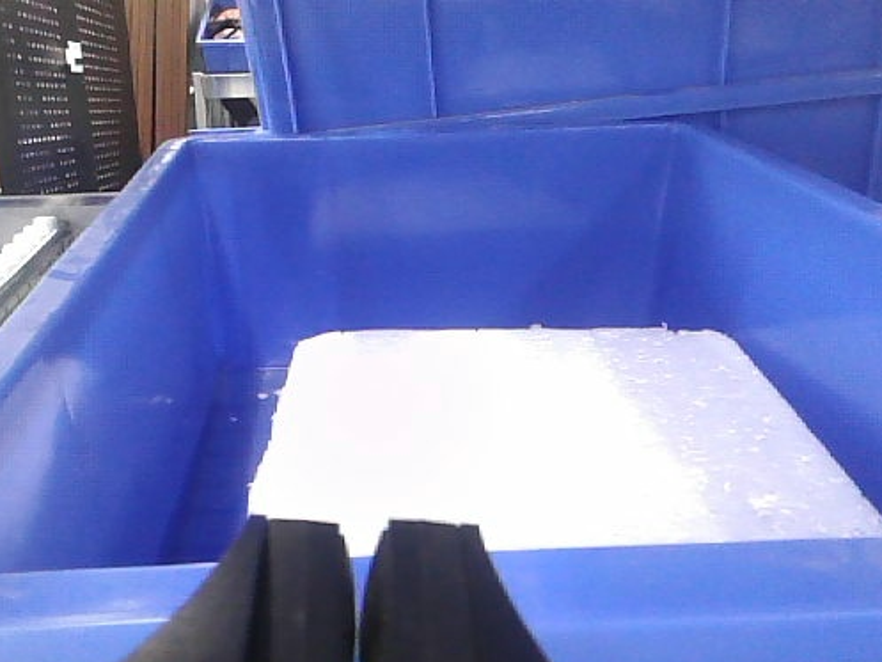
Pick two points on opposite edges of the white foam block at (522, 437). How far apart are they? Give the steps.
True span ≈ 23.6 cm
Opposite edges: (268, 446), (806, 428)
Span in the image = sqrt((806 - 268)^2 + (446 - 428)^2) = 538 px
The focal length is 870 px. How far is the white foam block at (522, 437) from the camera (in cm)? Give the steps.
Distance from the camera = focal length * true span / span in the image = 870 * 23.6 / 538 = 38.2 cm
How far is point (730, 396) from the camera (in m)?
0.413
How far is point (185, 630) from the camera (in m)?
0.088
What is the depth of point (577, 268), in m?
0.605
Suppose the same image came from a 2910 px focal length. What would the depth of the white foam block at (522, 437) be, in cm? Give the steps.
Distance from the camera = focal length * true span / span in the image = 2910 * 23.6 / 538 = 127.7 cm
